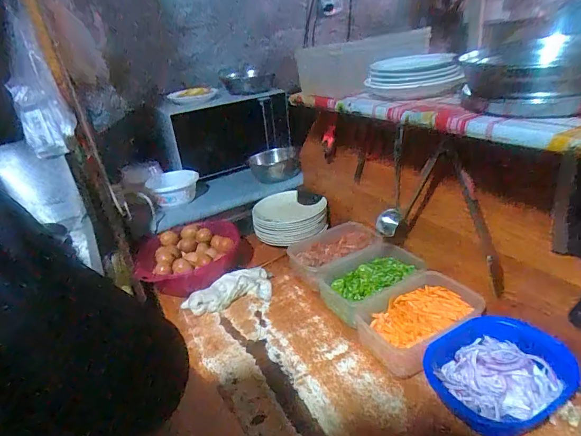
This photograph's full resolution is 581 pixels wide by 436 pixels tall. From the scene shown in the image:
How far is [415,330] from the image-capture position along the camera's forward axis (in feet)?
2.28

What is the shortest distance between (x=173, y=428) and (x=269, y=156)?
0.94m

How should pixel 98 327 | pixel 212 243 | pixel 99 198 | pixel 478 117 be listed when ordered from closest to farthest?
pixel 478 117
pixel 98 327
pixel 99 198
pixel 212 243

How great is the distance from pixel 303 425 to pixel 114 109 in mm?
1261

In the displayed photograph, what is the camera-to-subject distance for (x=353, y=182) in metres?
1.08

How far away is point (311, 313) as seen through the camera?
33.70 inches

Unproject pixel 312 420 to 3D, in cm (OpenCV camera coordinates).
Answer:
(3.6, 33.8, 62.5)

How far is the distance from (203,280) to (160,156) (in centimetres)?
66.0

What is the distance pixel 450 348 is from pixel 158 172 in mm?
1036

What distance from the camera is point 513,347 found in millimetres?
655

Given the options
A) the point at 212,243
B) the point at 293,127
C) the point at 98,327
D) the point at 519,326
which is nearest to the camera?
the point at 519,326

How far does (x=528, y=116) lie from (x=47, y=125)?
860 mm

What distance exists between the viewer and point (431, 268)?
0.84 m

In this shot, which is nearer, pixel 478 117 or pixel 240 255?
pixel 478 117

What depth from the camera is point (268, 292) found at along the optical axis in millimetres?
934

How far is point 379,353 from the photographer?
2.326 ft

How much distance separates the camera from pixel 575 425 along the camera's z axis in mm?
560

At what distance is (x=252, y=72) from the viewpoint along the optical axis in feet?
4.64

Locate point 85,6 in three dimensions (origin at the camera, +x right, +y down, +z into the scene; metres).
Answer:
(-0.731, -0.754, 1.335)

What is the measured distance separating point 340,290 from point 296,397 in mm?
269

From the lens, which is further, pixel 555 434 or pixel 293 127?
pixel 293 127

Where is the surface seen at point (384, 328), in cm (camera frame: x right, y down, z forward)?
(18.2, 21.5, 72.6)

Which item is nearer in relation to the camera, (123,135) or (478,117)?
(478,117)
